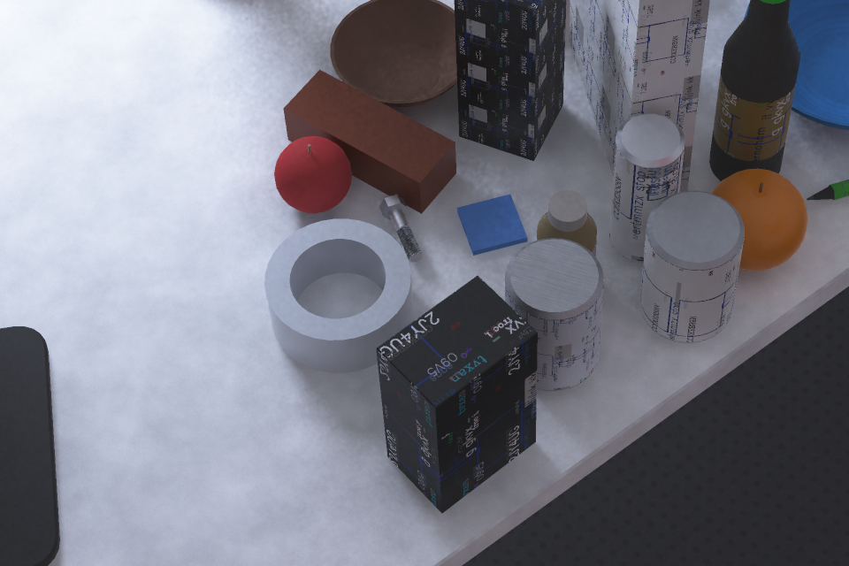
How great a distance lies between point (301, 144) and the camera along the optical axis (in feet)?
5.446

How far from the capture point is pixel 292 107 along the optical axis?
1.701 meters

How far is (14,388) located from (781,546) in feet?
3.643

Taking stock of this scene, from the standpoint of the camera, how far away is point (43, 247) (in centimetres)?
168.2

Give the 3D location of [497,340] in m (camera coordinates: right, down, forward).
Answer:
(0.051, 0.040, 1.428)

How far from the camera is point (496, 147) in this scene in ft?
5.640

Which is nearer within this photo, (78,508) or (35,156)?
(78,508)

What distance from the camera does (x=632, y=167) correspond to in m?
1.549

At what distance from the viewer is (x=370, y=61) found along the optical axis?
177.6 cm

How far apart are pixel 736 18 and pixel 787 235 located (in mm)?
282

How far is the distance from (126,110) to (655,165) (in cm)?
48.9

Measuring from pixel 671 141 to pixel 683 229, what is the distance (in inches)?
2.78

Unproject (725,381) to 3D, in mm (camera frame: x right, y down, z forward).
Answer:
(374, 122, 2517)

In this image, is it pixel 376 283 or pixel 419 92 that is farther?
pixel 419 92

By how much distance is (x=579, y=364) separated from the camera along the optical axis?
1561mm

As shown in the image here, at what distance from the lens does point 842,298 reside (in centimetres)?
257.9

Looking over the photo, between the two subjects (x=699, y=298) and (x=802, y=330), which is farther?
(x=802, y=330)
